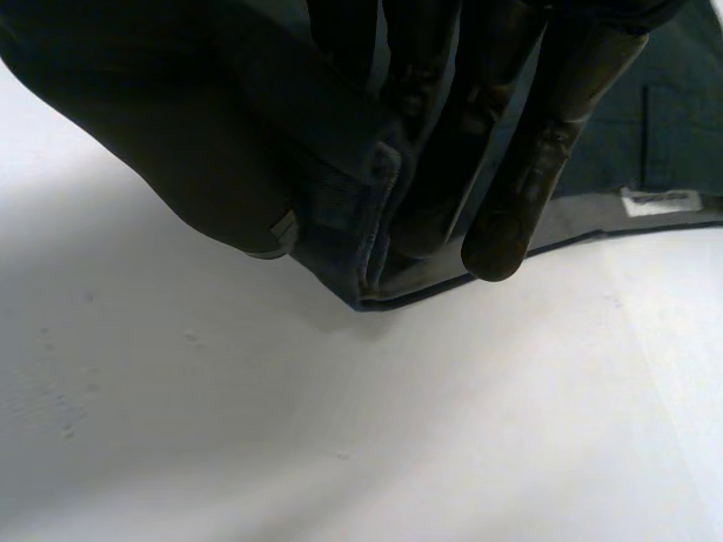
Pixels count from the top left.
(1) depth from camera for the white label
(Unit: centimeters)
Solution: 26.8
